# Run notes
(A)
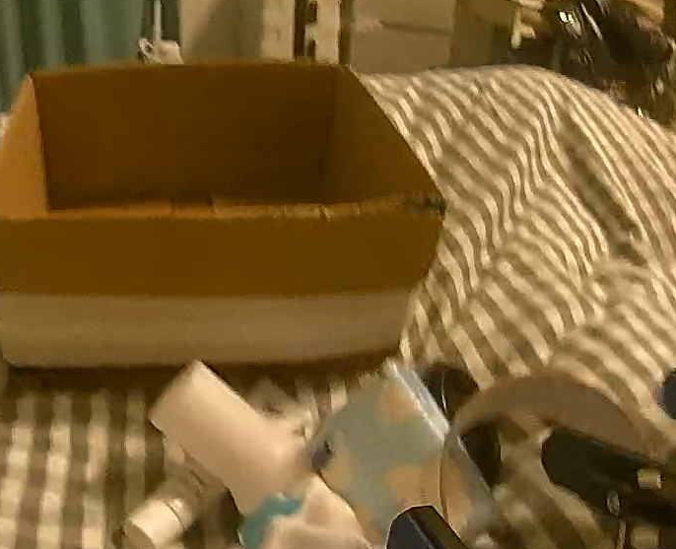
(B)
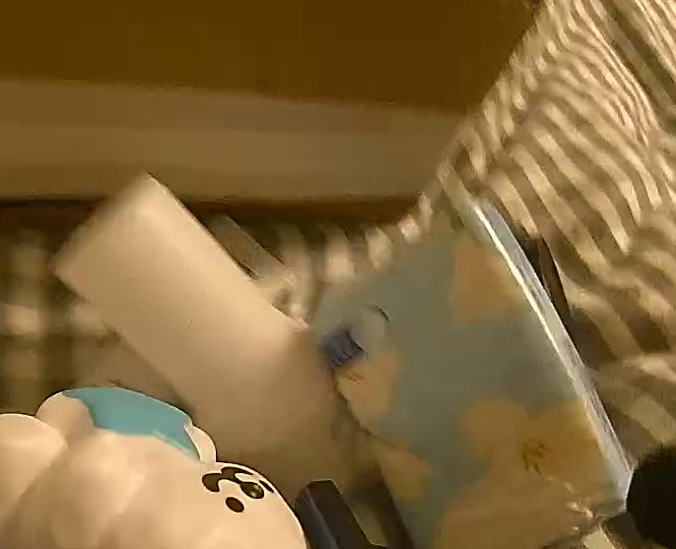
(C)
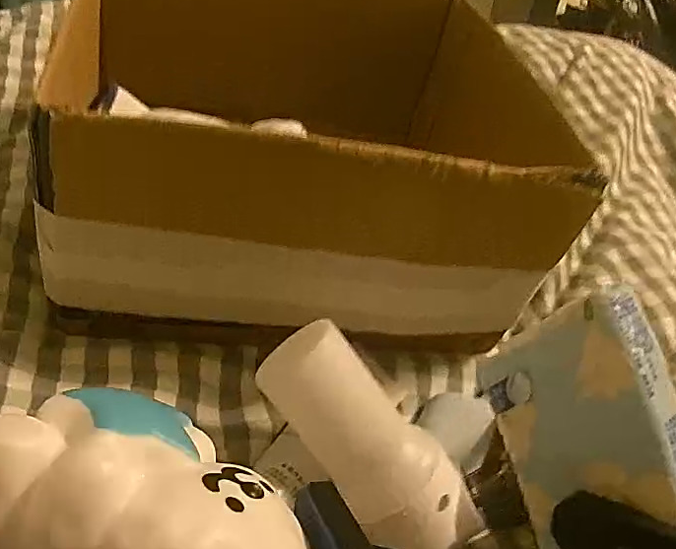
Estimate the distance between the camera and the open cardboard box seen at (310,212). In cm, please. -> 20.9 centimetres
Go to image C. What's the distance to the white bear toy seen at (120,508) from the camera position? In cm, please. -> 8.6 centimetres
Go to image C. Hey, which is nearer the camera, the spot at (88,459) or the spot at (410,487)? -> The spot at (88,459)
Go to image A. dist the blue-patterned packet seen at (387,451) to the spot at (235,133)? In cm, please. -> 28.2 centimetres
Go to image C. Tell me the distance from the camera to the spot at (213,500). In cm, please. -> 9.2 centimetres
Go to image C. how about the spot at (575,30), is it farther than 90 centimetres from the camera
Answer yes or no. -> Yes
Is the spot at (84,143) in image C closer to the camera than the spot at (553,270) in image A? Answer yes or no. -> Yes
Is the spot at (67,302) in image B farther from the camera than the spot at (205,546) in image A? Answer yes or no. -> No
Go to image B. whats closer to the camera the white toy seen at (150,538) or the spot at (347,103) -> The white toy seen at (150,538)
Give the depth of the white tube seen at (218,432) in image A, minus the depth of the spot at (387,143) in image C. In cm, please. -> -18.3 centimetres
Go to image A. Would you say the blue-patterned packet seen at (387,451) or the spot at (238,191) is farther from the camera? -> The spot at (238,191)
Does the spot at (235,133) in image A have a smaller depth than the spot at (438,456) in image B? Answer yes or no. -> No
